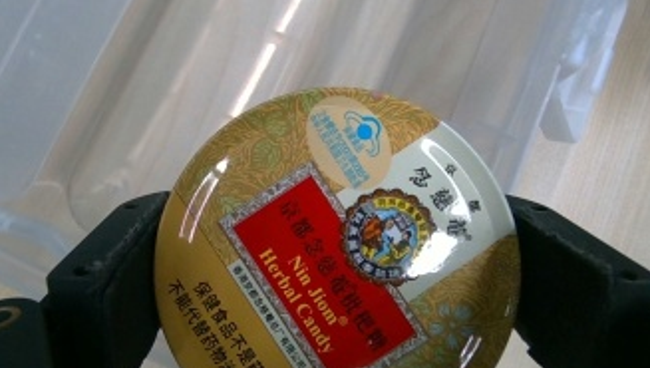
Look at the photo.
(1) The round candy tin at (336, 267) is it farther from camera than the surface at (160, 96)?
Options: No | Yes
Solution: No
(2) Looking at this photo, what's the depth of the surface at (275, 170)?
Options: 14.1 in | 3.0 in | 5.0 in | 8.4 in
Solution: 3.0 in
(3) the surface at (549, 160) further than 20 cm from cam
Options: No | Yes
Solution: Yes
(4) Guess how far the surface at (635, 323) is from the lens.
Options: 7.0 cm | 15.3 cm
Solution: 7.0 cm
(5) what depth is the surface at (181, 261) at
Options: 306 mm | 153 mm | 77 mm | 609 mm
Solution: 77 mm
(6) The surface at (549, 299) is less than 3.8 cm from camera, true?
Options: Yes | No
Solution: No
